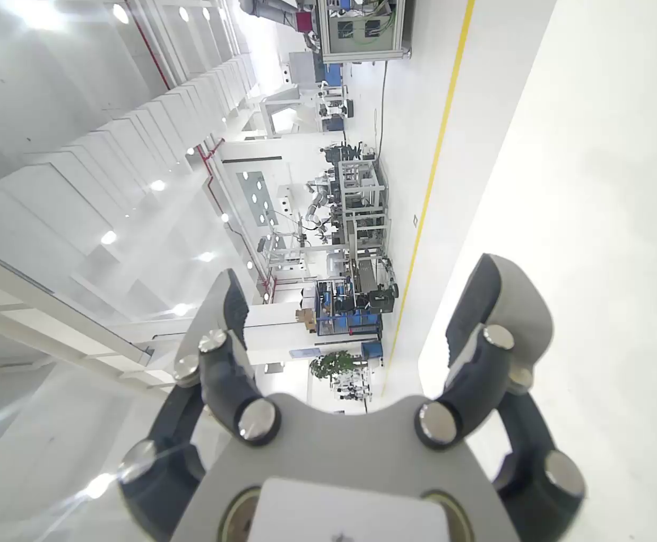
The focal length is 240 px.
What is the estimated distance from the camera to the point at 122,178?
316.6 centimetres

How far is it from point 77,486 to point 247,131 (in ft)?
24.750

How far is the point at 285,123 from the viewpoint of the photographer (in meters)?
5.559

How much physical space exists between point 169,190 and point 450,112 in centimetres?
513.5

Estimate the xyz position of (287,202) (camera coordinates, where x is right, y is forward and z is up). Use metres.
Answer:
(-1.059, 6.322, 1.860)

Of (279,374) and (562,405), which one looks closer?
(562,405)

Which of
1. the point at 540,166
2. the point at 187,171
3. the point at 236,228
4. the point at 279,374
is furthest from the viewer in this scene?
the point at 279,374

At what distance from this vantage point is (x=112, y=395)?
17.280 feet

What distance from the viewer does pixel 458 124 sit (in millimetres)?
1540

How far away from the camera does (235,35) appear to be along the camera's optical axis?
495.3cm

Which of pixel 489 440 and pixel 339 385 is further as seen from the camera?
pixel 339 385

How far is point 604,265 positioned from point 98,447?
710.7 centimetres

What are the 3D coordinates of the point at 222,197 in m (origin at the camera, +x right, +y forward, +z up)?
(-2.621, 6.041, 1.865)

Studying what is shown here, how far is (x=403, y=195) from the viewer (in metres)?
3.003

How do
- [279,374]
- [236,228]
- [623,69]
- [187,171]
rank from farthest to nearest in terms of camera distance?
[279,374] > [236,228] > [187,171] > [623,69]

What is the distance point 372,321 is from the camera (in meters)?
5.448

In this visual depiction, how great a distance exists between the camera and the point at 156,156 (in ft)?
11.508

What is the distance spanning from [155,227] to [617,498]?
5708 mm

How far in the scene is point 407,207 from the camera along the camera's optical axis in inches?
113.76

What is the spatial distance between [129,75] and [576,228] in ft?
18.008

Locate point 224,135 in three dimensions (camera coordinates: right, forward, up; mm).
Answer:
(-2514, 5813, 3353)

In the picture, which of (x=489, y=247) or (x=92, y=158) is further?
(x=92, y=158)

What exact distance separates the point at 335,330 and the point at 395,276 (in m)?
2.246
